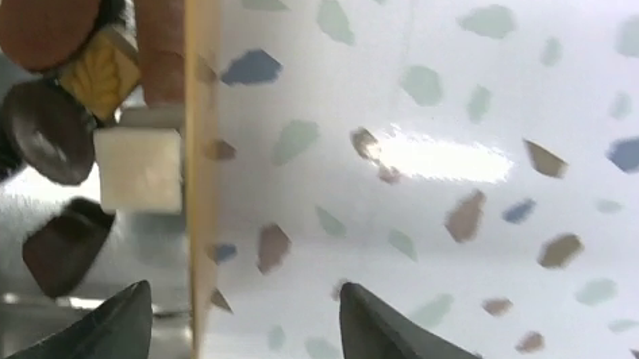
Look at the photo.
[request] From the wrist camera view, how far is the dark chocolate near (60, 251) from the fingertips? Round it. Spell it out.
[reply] Seven centimetres
